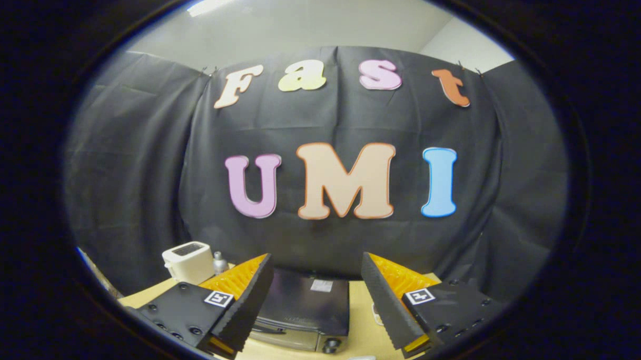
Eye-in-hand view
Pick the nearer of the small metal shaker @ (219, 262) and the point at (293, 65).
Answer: The small metal shaker @ (219, 262).
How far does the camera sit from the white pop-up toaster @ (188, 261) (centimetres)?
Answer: 40.4 cm.
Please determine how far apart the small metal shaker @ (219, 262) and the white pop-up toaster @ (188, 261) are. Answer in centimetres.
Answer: 12.6 cm.
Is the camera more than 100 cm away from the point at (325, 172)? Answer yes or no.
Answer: No.
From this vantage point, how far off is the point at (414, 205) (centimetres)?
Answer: 59.0 cm.
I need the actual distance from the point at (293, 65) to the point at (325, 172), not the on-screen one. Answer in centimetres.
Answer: 68.5 cm.
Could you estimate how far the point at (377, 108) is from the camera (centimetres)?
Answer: 62.5 cm.
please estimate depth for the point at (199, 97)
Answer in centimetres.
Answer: 78.9 cm.
